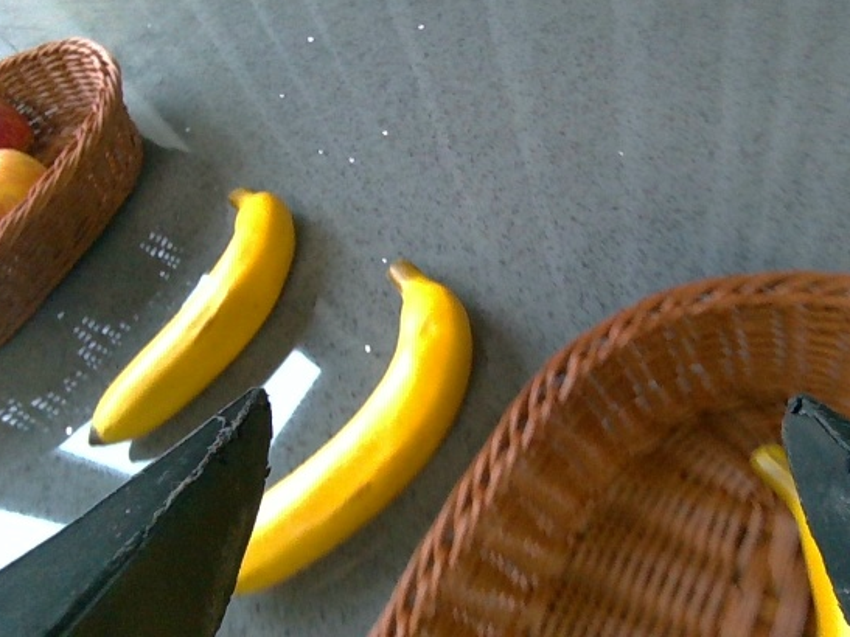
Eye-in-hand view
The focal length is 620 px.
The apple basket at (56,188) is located 16.8 inches from the end effector's fingertips.
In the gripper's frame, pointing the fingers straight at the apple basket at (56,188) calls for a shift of 11.3 inches to the left and 3.4 inches down.
